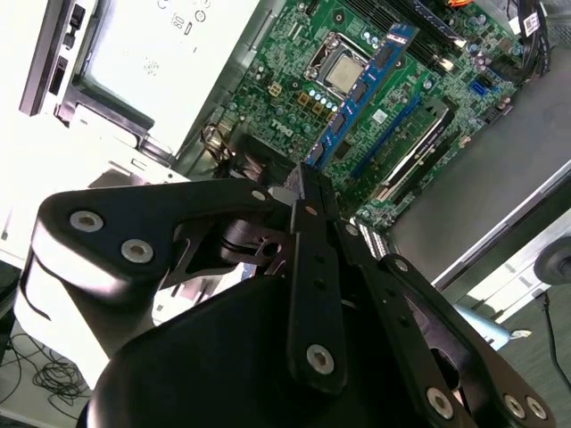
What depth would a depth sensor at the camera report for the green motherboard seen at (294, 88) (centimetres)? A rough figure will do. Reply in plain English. It's about 37cm away.
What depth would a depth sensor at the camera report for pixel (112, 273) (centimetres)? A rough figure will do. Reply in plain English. It's about 7cm away.
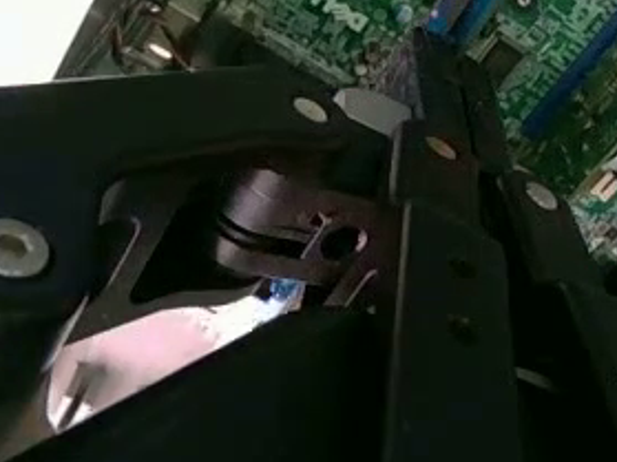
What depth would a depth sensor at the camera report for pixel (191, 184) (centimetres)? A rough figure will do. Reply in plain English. It's about 10cm away.
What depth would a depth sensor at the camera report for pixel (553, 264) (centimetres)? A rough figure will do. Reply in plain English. It's about 11cm away.
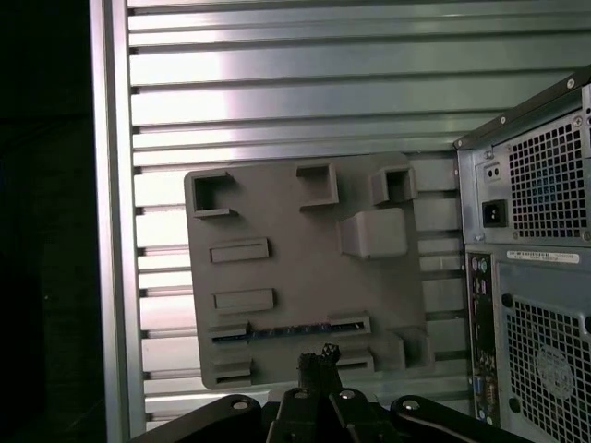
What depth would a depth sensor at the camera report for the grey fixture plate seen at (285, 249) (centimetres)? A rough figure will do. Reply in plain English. It's about 35cm away.
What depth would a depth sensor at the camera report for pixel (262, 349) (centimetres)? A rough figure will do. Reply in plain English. It's about 34cm away.
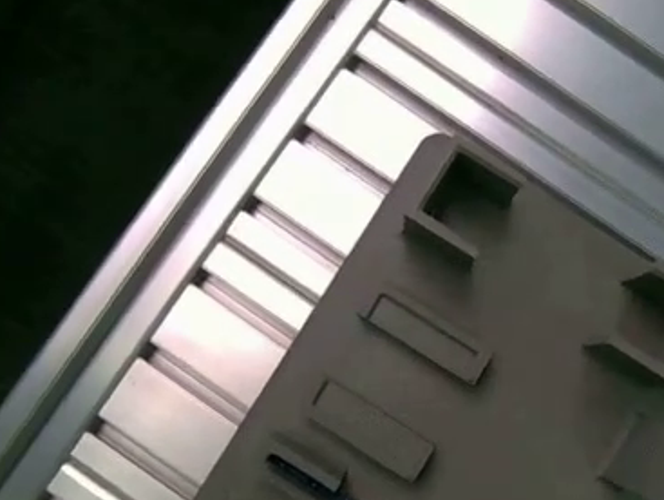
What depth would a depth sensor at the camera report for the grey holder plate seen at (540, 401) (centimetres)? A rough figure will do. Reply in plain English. It's about 30cm away.
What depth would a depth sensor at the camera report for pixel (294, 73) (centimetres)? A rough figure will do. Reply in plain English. It's about 34cm away.
